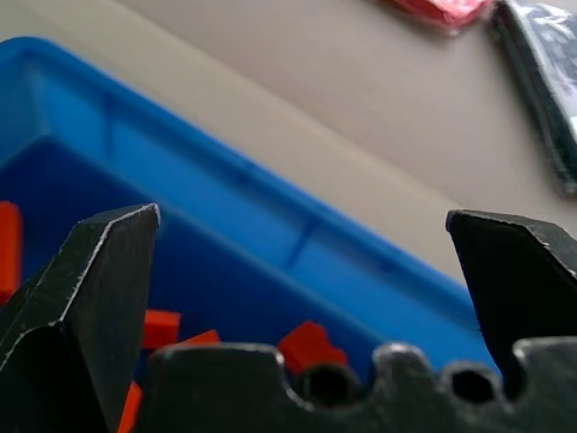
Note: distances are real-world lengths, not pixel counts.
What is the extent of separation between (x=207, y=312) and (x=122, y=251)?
124 mm

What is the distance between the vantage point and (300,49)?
12.61 inches

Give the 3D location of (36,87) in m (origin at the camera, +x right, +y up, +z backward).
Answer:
(-0.117, 0.060, -0.212)

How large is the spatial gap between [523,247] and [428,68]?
0.987 ft

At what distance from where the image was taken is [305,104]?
0.948ft

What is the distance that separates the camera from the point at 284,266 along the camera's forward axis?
213mm

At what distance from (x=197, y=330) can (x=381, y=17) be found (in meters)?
0.289

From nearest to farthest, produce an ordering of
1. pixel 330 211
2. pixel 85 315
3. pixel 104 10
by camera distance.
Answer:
pixel 85 315 < pixel 330 211 < pixel 104 10

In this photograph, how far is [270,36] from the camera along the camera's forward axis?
31.8 centimetres

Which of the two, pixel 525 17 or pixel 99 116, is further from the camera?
pixel 525 17

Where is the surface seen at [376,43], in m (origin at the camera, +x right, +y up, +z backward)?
(0.065, 0.127, -0.348)

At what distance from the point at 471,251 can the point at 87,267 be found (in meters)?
0.071

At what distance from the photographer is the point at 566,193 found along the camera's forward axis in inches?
12.01

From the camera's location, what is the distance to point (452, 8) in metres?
0.371

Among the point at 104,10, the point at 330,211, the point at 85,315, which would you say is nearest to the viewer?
the point at 85,315

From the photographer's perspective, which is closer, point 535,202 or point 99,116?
point 99,116

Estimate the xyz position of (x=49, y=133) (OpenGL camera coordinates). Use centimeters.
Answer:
(-11.6, 4.0, -22.3)

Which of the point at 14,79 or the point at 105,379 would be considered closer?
the point at 105,379

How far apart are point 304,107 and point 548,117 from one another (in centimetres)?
17.5

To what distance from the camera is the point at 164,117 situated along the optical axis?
0.196m

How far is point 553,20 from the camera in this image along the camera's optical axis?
37.7cm

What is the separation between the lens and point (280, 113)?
0.907 feet

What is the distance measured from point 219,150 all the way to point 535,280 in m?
0.145
